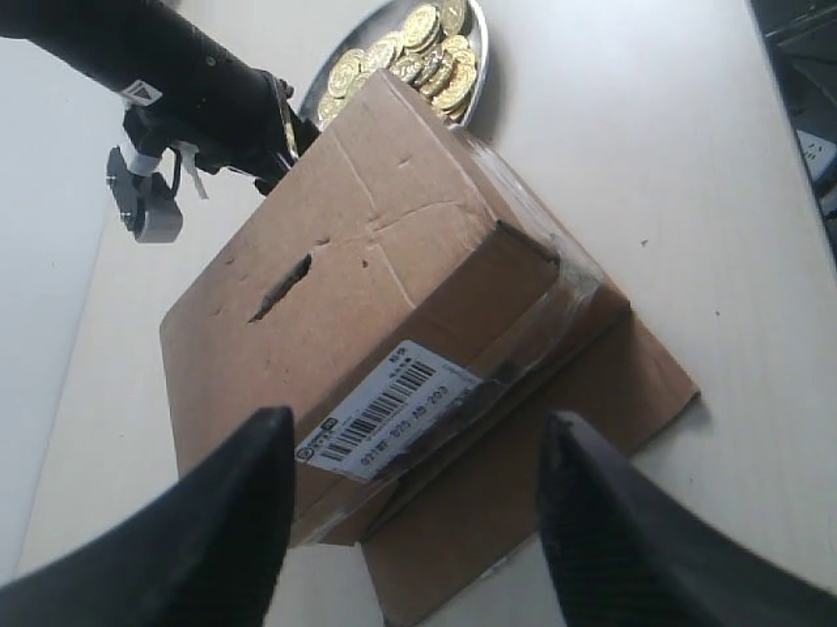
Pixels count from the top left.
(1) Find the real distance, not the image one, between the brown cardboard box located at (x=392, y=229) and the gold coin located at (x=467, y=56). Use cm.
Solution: About 20.8cm, straight-line.
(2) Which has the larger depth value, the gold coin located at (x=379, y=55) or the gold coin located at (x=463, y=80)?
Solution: That's the gold coin located at (x=379, y=55).
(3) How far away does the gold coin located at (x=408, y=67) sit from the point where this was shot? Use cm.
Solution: Around 46.7cm.
